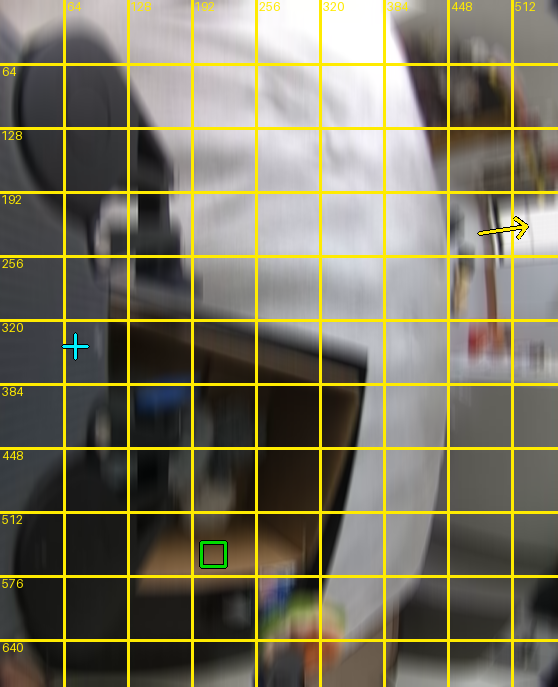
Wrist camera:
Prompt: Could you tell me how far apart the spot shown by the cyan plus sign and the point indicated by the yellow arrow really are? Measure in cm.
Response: approx 330.9 centimeters

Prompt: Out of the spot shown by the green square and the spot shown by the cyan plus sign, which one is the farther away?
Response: The spot shown by the green square, I'd say.

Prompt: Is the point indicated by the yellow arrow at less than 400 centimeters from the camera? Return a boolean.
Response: true

